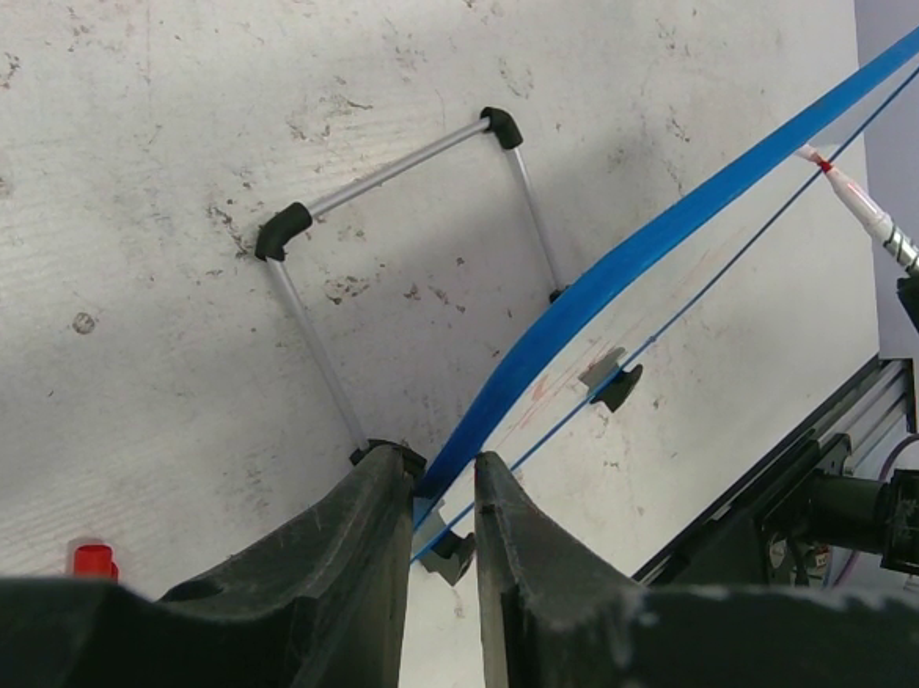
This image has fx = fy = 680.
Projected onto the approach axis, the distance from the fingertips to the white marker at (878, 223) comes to 14.8 cm.
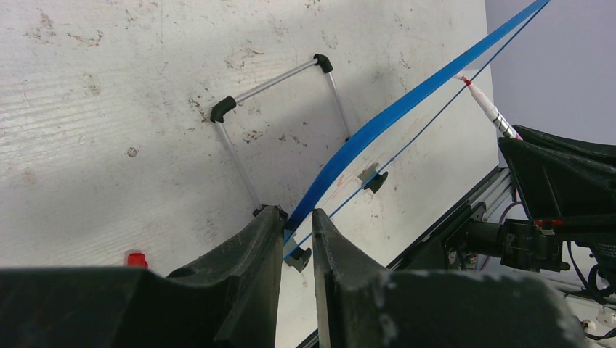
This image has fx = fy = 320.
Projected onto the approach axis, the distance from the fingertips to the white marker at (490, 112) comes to 13.6 cm.
